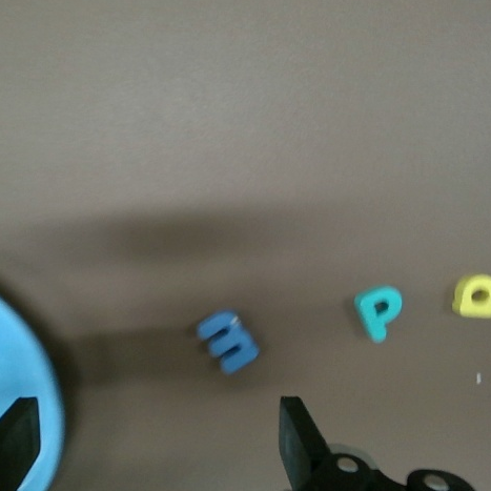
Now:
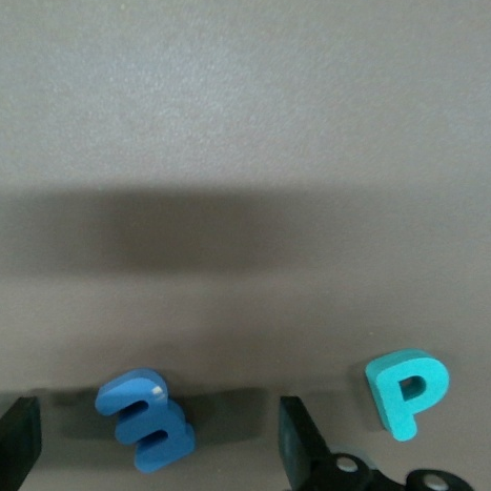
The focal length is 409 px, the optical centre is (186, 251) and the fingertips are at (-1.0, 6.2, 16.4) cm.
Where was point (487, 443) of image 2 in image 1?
[429, 338]
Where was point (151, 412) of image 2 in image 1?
[230, 334]
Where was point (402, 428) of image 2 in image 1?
[377, 333]
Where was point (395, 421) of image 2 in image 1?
[373, 329]
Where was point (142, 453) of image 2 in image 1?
[225, 362]
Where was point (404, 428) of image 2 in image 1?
[378, 333]
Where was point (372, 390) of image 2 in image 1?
[358, 311]
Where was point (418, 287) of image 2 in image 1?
[379, 248]
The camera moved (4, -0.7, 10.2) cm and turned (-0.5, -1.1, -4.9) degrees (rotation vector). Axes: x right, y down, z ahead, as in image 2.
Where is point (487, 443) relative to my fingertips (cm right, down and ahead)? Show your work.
Match in image 1: (429, 338)
Lens distortion: small
With the camera's turn undone = (429, 338) rotated by (0.5, 1.1, 4.9) degrees = (431, 356)
Disparity in y = 356 − 443 = -87 px
Pixels from centre = 356 − 251 = 105 px
Depth = (focal length × move down − pixels from centre × move ahead) ÷ disparity = (409 × (-0.7) − 105 × 10.2) ÷ (-87) = (-286.3 − 1071) ÷ (-87) = -1357.3 ÷ (-87) = 15.6 cm
Right of the camera = (x − centre x) × depth ÷ focal length = (487 − 186) × 15.6 ÷ 409 = 11.5 cm
Down from the camera = (y − centre y) × depth ÷ focal length = (443 − 251) × 15.6 ÷ 409 = 7.3 cm
Offset = (right, down, depth) − fingertips = (11.5, 7.3, 15.6) − (-1.0, 6.2, 16.4) = (12.5, 1.1, -0.8) cm
Is that point where the fingertips would close? no
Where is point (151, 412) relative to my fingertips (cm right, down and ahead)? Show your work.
Match in image 1: (230, 334)
Lens distortion: small
With the camera's turn undone = (230, 334) rotated by (0.5, 1.1, 4.9) degrees = (231, 334)
Disparity in x = 231 − 151 = 80 px
Pixels from centre = 231 − 186 = 45 px
Depth = (focal length × move right − pixels from centre × move ahead) ÷ disparity = (409 × 4 − 45 × 10.2) ÷ 80 = (1636 − 459) ÷ 80 = 1177 ÷ 80 = 14.7 cm
Right of the camera = (x − centre x) × depth ÷ focal length = (151 − 186) × 14.7 ÷ 409 = -1.3 cm
Down from the camera = (y − centre y) × depth ÷ focal length = (412 − 251) × 14.7 ÷ 409 = 5.8 cm
Offset = (right, down, depth) − fingertips = (-1.3, 5.8, 14.7) − (-1.0, 6.2, 16.4) = (-0.3, -0.4, -1.7) cm
Is that point where the fingertips would close? yes
